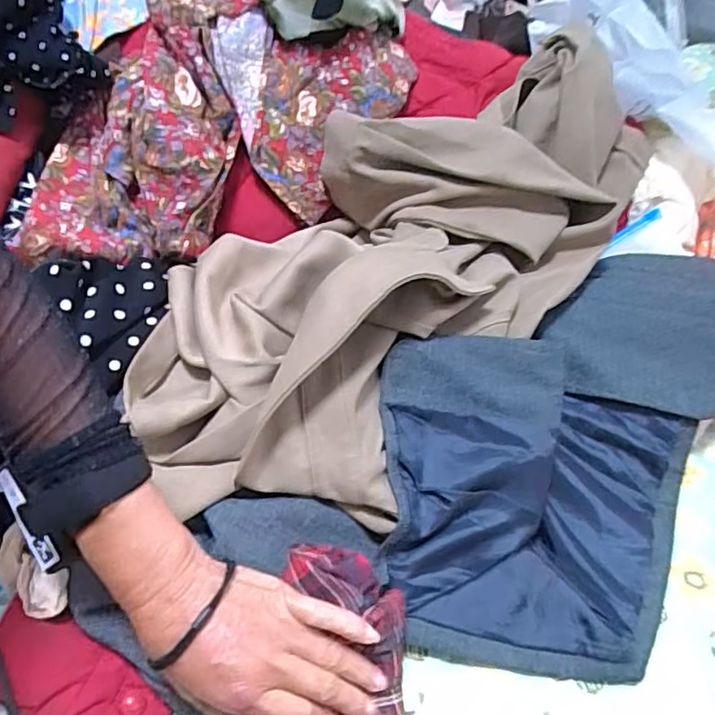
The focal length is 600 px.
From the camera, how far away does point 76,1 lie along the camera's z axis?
54.1cm

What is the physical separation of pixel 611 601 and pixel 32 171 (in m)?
0.580

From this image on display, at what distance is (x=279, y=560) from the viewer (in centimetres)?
42.2

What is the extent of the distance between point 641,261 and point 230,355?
414 millimetres

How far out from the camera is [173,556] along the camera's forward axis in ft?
1.115

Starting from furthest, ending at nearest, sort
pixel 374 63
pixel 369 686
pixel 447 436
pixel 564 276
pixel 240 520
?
pixel 374 63, pixel 564 276, pixel 447 436, pixel 240 520, pixel 369 686

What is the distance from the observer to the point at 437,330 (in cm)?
49.0

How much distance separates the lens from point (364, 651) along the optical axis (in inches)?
14.87

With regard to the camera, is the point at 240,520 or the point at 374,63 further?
the point at 374,63

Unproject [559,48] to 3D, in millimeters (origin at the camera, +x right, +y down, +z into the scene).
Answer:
(198, -304, 595)

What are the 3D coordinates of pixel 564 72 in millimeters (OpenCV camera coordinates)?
(197, -272, 578)

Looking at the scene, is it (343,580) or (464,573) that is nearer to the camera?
(343,580)

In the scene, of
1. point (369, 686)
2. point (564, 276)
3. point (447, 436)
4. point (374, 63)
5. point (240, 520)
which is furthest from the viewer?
point (374, 63)

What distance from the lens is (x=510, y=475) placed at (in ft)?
1.523

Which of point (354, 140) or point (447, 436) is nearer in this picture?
point (447, 436)

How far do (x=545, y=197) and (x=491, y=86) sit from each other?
0.726 ft

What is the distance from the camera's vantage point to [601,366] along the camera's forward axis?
1.730ft

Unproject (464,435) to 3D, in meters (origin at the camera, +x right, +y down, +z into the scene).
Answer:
(0.084, 0.061, 0.477)

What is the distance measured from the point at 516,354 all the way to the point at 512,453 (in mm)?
79

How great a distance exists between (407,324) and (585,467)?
0.196 meters

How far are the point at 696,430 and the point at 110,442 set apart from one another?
1.588 feet

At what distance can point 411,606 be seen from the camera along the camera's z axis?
438 mm

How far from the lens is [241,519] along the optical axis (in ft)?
1.383
